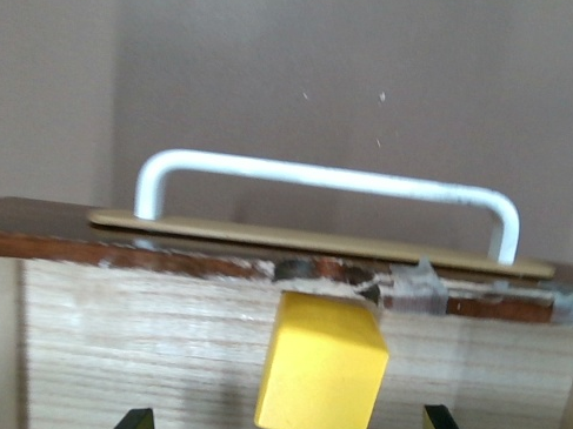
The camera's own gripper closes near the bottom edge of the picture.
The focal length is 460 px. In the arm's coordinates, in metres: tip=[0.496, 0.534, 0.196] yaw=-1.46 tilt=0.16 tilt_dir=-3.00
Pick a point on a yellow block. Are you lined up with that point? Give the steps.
Yellow block: at (322, 366)
Spot straight below the gripper: (291, 384)
Error right in the picture ≈ 0.013 m
Error up in the picture ≈ 0.008 m
Picture right, in the arm's axes = (cos(yaw), sin(yaw)) = (cos(-1.46), sin(-1.46)) = (0.111, -0.994)
Picture up, in the arm's axes = (-sin(yaw), cos(yaw)) = (0.994, 0.111)
Move = error right · picture right + error up · picture up = 0.013 · (0.111, -0.994) + 0.008 · (0.994, 0.111) = (0.009, -0.012) m
Target = tip + move = (0.496, 0.534) + (0.009, -0.012) = (0.505, 0.522) m
Distance to move = √(0.009² + (-0.012)²) = 0.015 m
Lined up (within 0.02 m)? 0.015 < 0.02, so yes
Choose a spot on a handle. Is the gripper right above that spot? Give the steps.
Handle: at (328, 183)
Spot straight below the gripper: (291, 384)
Error right in the picture ≈ 0.016 m
Error up in the picture ≈ 0.077 m
Picture right, in the arm's axes = (cos(yaw), sin(yaw)) = (cos(-1.46), sin(-1.46)) = (0.111, -0.994)
Picture up, in the arm's axes = (-sin(yaw), cos(yaw)) = (0.994, 0.111)
Move = error right · picture right + error up · picture up = 0.016 · (0.111, -0.994) + 0.077 · (0.994, 0.111) = (0.078, -0.007) m
Target = tip + move = (0.496, 0.534) + (0.078, -0.007) = (0.574, 0.527) m
Distance to move = √(0.078² + (-0.007)²) = 0.078 m
Lined up (within 0.02 m)? 0.078 ≥ 0.02, so no
